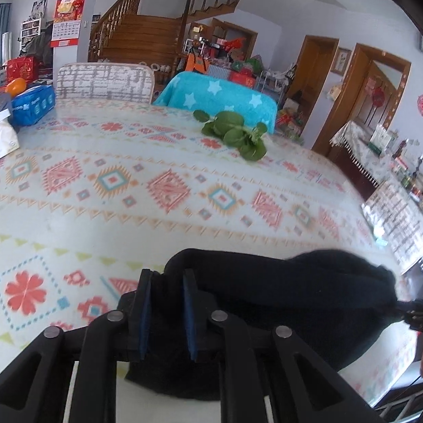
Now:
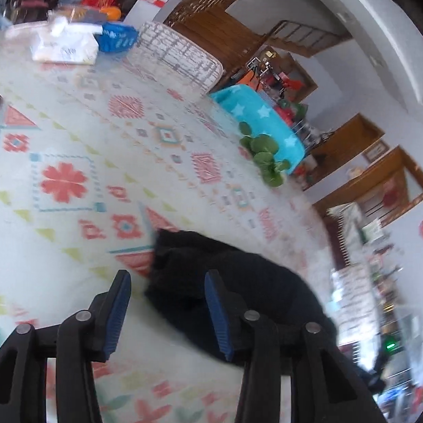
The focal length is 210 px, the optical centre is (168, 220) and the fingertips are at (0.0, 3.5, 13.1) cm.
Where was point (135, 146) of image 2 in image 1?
[80, 215]
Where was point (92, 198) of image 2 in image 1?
[54, 297]
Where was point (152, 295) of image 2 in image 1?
[146, 379]
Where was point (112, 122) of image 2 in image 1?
[50, 202]
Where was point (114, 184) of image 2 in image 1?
[69, 271]
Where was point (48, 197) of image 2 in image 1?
[18, 314]
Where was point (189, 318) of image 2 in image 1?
[192, 378]
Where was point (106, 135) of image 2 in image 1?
[48, 220]
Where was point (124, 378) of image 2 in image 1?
out of view
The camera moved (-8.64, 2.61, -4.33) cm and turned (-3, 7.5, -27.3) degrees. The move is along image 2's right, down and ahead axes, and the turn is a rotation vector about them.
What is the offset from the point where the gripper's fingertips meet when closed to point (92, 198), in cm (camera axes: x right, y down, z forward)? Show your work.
Same point in image 1: (54, 297)
Lens distortion: too large to triangulate
Estimated depth ≈ 21.8 cm
Right of the camera ≈ -8.3 cm
Down from the camera ≈ -2.4 cm
Offset = (right, down, depth) - fingertips = (-8.3, -2.4, 21.8) - (0.0, 3.5, 13.1) = (-8.3, -5.9, 8.7) cm
Between the fingers? no
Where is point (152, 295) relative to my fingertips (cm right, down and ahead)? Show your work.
Same point in image 1: (146, 379)
Lens distortion: too large to triangulate
Estimated depth ≈ 19.9 cm
Right of the camera ≈ -1.6 cm
Down from the camera ≈ 7.5 cm
Offset = (right, down, depth) - fingertips = (-1.6, 7.5, 19.9) - (0.0, 3.5, 13.1) = (-1.6, 4.0, 6.8) cm
Between the fingers? no
